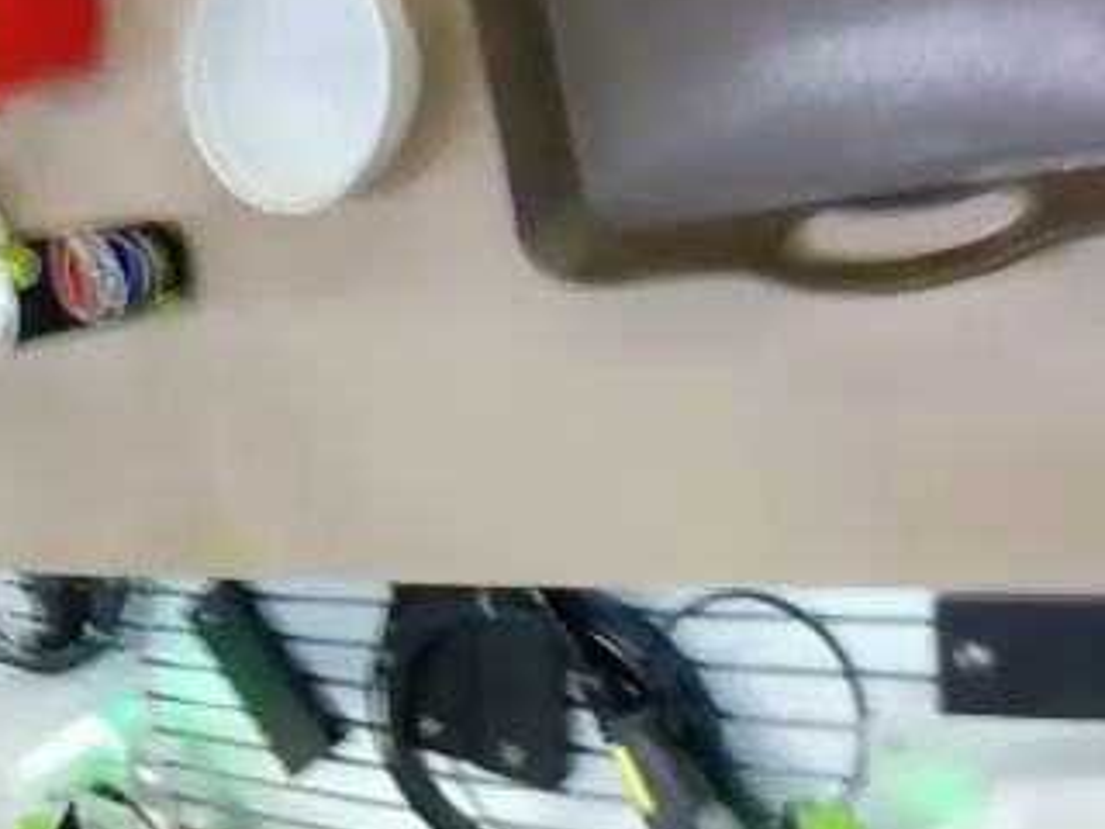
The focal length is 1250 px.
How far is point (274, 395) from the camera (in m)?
0.599
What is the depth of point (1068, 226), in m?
0.338
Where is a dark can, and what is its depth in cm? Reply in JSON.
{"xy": [36, 288], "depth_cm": 53.6}
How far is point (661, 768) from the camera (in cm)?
64.2
